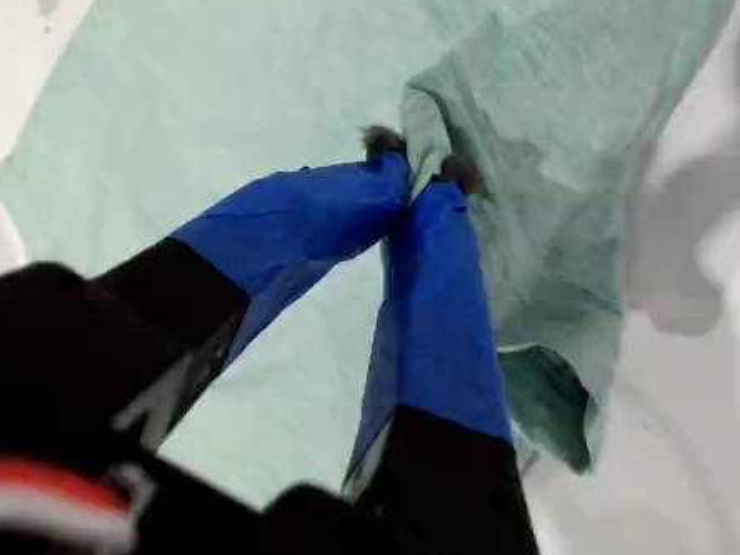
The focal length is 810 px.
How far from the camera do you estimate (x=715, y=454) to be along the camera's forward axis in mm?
235

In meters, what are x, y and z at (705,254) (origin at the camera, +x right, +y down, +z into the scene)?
(0.098, -0.007, 0.235)

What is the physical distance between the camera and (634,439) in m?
0.250

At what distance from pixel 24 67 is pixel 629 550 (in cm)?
41.3

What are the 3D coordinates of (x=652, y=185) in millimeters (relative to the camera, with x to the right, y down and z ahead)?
(85, -28, 244)

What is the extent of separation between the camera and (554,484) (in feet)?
0.868

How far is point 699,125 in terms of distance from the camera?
0.773 ft

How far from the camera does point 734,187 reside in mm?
230

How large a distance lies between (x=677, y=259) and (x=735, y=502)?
0.071m

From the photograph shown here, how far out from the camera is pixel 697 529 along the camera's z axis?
0.782 ft

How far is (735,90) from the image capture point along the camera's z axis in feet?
0.751

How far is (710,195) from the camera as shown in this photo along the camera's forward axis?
0.234 meters

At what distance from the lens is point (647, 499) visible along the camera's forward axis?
24.8cm

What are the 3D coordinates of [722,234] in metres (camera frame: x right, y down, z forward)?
(0.102, -0.013, 0.232)

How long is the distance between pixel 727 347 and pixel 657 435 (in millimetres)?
34
